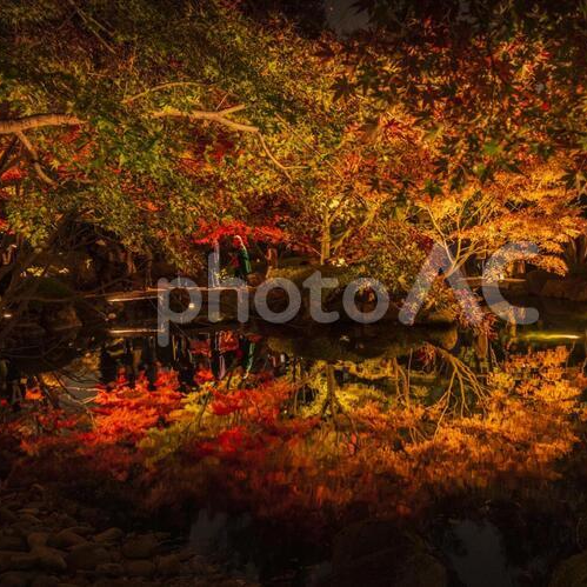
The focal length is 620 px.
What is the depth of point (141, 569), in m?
5.553
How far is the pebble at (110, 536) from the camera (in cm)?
625.0
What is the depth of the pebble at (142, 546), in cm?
598.8
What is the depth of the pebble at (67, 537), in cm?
593.8
